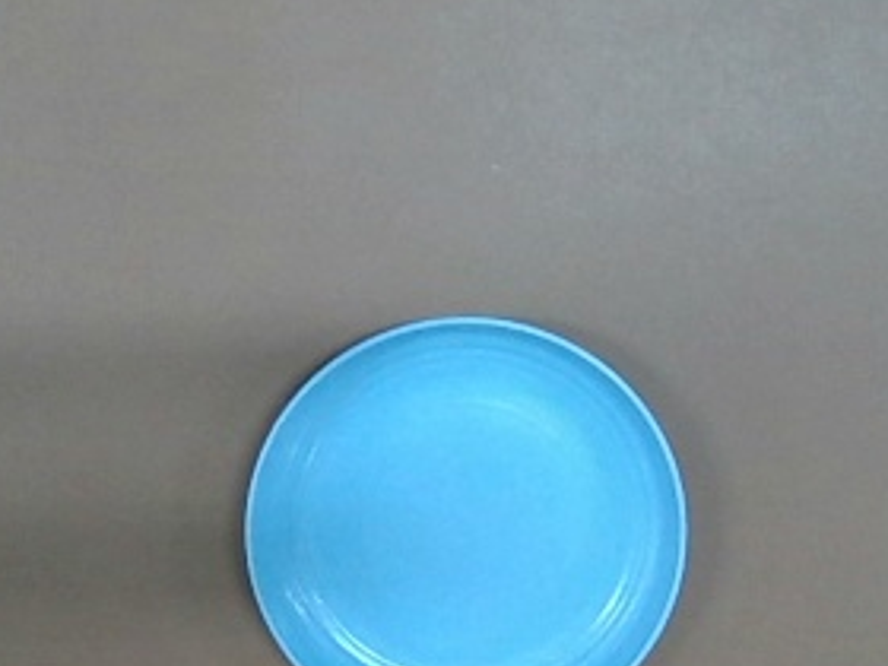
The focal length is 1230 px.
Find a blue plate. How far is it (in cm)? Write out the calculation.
Position in the image: (467, 515)
Edge pixels: (248, 531), (683, 531)
Size in the image = 683 - 248 = 435 px
Physical size: about 19.7 cm
Distance from the camera = focal length * physical size / size in the image = 1230 * 19.7 / 435 = 55.7 cm
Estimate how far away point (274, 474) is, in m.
0.556
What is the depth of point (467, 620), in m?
0.576
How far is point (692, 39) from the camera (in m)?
0.543
